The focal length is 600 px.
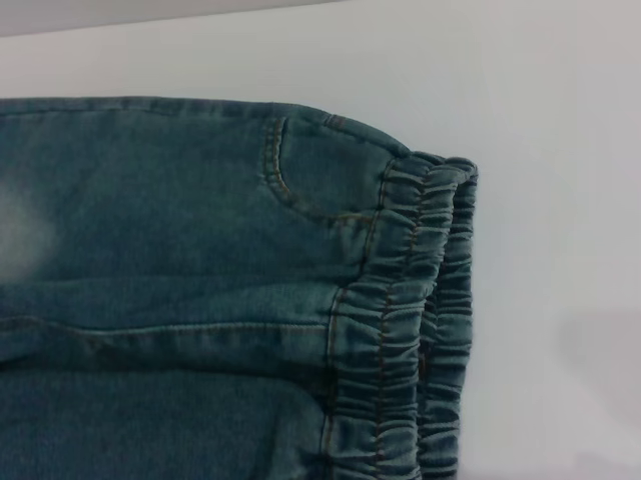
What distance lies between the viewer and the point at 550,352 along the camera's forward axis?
30.5cm

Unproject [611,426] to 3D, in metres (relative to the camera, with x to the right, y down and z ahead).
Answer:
(0.133, 0.086, 0.286)

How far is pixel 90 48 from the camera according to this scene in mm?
479

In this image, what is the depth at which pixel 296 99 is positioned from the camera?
416mm

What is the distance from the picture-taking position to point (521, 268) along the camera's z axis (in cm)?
32.9

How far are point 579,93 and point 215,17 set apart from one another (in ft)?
0.895

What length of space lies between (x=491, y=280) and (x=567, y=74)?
153 mm

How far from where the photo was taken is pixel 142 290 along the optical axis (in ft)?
1.071

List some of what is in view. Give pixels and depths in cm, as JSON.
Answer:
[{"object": "waist", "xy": [401, 330], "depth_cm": 29.0}]

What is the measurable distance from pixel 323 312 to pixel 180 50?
0.869ft

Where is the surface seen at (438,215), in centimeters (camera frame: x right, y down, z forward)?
(6.0, -1.4, 32.6)

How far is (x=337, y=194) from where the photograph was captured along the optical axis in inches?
14.21

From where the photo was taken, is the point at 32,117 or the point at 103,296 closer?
the point at 103,296

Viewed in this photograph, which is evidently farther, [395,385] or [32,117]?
[32,117]

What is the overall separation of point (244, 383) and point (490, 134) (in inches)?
8.25

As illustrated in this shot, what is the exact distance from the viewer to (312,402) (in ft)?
0.957

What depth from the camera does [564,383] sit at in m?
0.297
